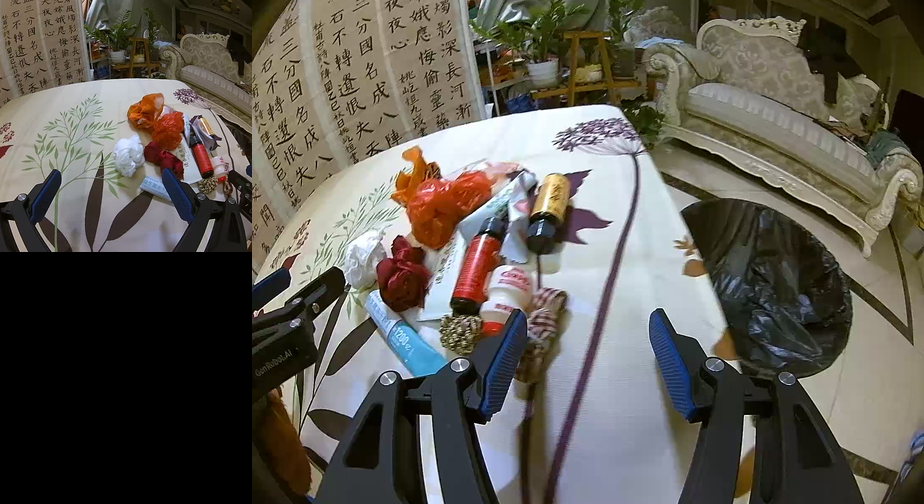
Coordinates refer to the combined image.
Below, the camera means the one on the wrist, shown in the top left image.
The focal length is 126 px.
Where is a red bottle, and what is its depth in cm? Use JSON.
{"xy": [202, 160], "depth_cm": 14.6}
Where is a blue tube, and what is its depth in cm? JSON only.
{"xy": [153, 188], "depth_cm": 13.7}
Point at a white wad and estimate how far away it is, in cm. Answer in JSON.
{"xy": [128, 153], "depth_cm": 14.6}
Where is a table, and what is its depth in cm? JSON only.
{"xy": [7, 113], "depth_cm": 33.6}
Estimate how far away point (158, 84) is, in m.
0.376
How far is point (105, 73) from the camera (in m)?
1.365
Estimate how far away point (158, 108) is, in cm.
17.4
